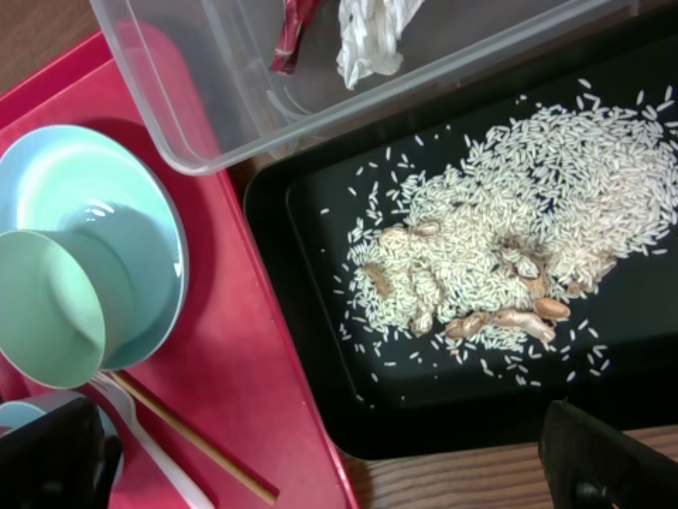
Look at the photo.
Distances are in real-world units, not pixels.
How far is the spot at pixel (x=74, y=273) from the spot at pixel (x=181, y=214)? 11.5 centimetres
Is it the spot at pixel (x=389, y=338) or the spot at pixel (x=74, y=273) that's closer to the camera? the spot at pixel (x=389, y=338)
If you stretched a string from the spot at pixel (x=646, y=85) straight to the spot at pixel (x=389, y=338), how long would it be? 19.3 centimetres
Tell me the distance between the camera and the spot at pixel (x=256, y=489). 34.5 centimetres
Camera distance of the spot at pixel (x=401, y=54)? 24.4 centimetres
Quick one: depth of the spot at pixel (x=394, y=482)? 31.9 centimetres
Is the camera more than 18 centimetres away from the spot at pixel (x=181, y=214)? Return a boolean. true
